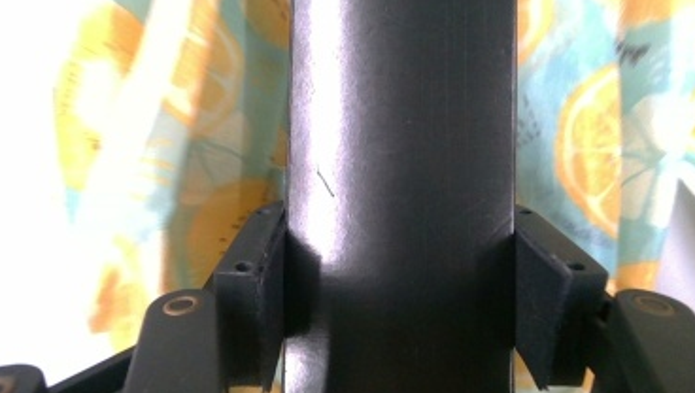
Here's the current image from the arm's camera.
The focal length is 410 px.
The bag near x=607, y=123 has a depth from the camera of 0.121 metres.
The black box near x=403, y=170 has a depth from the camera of 0.089 metres.
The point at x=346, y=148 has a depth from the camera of 0.090 metres.
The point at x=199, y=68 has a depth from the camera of 0.106 metres.
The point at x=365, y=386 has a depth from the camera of 0.085 metres.
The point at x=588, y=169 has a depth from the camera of 0.120 metres.
